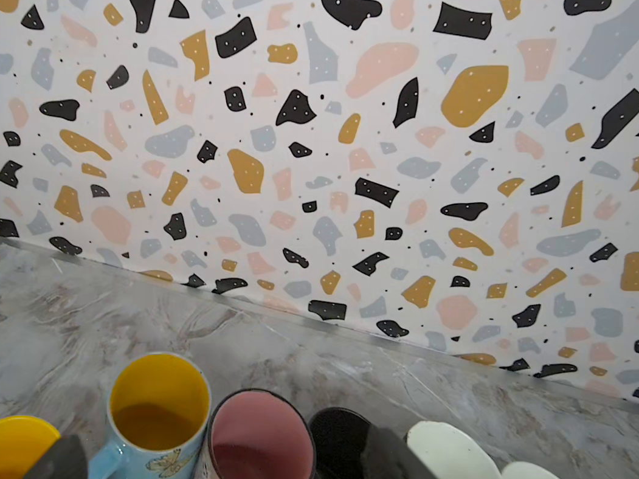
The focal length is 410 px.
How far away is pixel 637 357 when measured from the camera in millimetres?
702

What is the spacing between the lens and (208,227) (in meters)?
0.541

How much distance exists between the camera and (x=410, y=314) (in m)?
0.647

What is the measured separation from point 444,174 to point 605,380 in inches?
17.05

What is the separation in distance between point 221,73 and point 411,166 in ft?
0.795

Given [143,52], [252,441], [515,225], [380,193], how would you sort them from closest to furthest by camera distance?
1. [252,441]
2. [143,52]
3. [380,193]
4. [515,225]

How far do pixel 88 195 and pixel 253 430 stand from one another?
0.354 m

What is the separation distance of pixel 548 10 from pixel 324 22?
0.669ft

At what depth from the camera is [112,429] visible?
11.25 inches

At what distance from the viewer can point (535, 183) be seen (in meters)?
0.536

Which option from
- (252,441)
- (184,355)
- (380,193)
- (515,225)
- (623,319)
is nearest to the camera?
(252,441)

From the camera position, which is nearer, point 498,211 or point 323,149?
point 323,149

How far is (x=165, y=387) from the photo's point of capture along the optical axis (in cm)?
35.8

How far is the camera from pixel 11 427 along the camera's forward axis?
274mm

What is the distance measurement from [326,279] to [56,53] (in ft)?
1.435

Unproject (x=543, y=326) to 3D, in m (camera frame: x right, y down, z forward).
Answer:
(0.302, 0.112, 0.666)

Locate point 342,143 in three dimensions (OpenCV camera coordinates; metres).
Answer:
(0.022, -0.103, 0.489)

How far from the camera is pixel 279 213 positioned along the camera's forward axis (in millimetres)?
537

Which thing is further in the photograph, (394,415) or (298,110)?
(394,415)

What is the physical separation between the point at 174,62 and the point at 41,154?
21.9 cm

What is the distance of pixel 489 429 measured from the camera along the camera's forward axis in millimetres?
584

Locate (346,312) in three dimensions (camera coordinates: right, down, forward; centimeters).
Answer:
(3.3, 10.3, 64.2)
